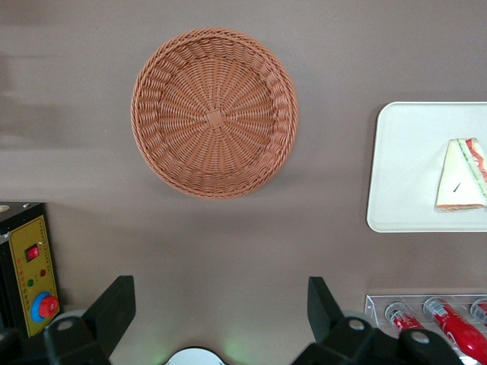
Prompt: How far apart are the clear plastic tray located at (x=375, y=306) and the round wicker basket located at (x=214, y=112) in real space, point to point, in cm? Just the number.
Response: 55.8

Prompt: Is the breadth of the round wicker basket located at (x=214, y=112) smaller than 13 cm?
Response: no

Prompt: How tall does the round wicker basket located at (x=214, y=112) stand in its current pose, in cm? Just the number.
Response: 6.0

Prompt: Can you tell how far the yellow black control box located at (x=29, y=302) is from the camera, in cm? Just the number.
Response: 56.8

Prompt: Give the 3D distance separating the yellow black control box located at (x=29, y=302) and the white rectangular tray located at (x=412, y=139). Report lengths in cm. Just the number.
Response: 81.2

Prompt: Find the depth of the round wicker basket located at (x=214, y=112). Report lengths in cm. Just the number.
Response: 55.5

